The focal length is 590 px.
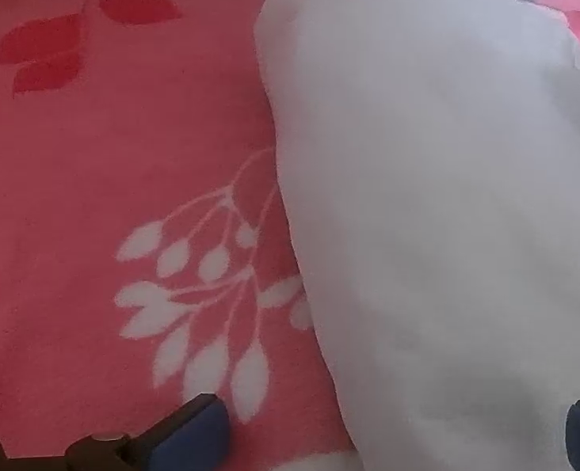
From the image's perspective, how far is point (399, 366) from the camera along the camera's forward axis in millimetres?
154

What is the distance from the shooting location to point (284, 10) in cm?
23.5

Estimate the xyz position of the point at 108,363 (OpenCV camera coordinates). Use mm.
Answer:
(-52, 35, 161)

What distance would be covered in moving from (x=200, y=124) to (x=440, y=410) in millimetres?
153

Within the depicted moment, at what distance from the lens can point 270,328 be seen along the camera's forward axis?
0.589ft

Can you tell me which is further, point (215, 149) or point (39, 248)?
point (215, 149)

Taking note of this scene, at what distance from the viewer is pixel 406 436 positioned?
14.5cm

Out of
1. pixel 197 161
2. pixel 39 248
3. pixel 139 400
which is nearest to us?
pixel 139 400

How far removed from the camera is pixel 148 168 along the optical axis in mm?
220

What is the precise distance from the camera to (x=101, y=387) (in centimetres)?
15.6

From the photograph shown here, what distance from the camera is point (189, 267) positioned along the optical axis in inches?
7.51

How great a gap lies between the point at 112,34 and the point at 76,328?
0.591 ft

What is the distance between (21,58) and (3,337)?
0.158 m

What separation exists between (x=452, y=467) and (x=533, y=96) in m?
0.164

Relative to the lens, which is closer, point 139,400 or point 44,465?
point 44,465

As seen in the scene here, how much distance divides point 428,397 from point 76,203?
0.441 ft

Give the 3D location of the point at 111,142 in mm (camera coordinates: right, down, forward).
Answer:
(-71, -37, 227)

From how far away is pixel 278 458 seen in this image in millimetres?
151

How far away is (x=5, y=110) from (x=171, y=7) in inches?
5.03

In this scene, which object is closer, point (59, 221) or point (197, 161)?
point (59, 221)

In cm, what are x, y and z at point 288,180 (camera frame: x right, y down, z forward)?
(-0.1, -1.8, 19.7)

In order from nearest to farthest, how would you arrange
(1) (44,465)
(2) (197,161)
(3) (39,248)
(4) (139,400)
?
(1) (44,465), (4) (139,400), (3) (39,248), (2) (197,161)

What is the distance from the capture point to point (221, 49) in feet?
0.966
